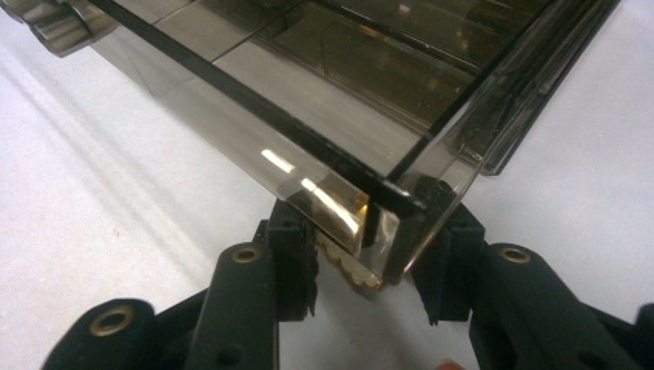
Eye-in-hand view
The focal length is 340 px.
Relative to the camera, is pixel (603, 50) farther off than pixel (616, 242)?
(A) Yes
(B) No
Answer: A
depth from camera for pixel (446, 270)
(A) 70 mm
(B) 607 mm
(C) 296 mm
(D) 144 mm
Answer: A
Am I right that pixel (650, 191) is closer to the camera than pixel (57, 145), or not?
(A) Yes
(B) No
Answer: A
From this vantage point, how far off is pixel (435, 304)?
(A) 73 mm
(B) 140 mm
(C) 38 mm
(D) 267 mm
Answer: A
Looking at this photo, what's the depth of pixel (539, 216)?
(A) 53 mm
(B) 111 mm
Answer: B
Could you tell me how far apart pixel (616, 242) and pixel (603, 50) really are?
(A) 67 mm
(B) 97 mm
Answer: B
